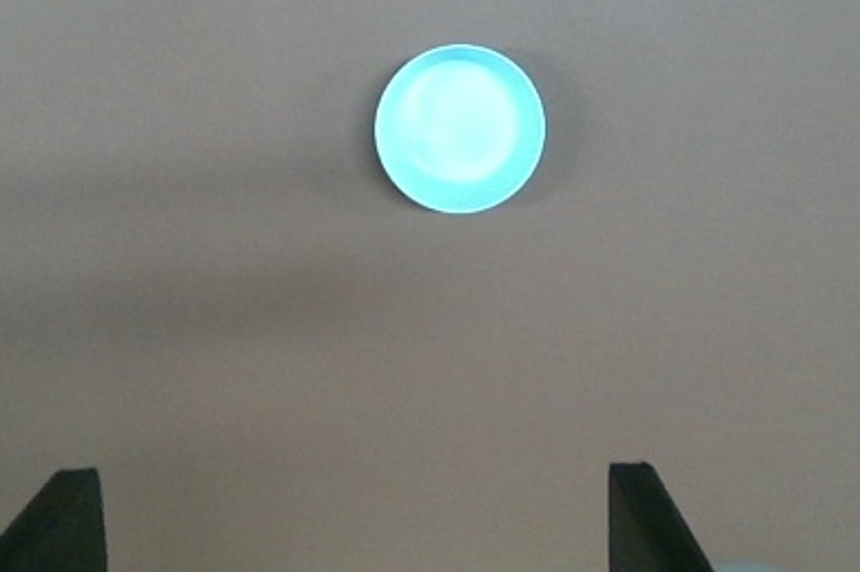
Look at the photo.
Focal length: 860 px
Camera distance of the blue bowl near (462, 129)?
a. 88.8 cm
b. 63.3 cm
b
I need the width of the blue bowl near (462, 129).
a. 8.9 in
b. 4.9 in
b
